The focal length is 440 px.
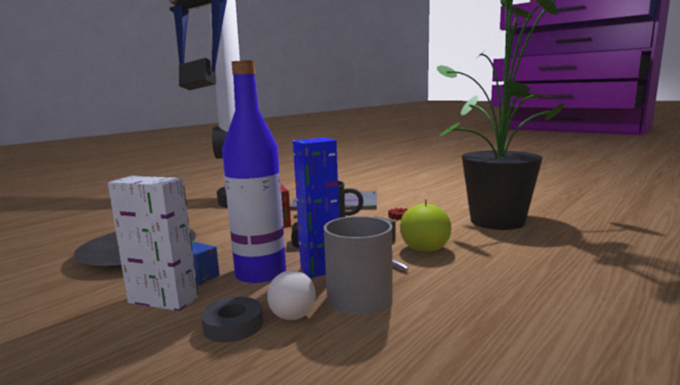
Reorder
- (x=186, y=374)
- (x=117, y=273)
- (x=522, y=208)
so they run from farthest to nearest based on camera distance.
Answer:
1. (x=522, y=208)
2. (x=117, y=273)
3. (x=186, y=374)

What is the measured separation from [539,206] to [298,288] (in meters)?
0.641

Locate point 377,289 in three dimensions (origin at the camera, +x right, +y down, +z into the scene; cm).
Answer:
(4.4, 11.6, 52.0)

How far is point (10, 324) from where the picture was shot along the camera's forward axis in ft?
1.737

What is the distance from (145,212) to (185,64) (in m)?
0.280

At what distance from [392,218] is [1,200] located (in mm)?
1030

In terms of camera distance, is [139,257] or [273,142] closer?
[139,257]

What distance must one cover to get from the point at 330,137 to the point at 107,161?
99.9 cm

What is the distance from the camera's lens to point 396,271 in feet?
2.092

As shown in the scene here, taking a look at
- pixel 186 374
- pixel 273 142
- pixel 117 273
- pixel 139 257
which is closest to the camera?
pixel 186 374

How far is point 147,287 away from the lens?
0.553m

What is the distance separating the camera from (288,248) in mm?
742

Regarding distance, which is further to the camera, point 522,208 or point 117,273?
point 522,208

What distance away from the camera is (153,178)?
545mm

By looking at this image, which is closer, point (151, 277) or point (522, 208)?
point (151, 277)

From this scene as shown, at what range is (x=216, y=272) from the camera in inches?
25.10

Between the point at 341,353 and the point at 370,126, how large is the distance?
2.292m

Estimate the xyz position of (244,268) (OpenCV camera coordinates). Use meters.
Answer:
(-0.133, 0.106, 0.614)

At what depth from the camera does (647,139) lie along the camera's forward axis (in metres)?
1.782

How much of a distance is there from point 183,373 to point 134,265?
183 mm

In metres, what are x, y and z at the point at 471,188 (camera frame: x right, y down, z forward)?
(0.241, -0.008, 0.802)

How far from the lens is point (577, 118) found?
2.029 meters

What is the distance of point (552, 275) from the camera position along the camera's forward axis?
0.607m
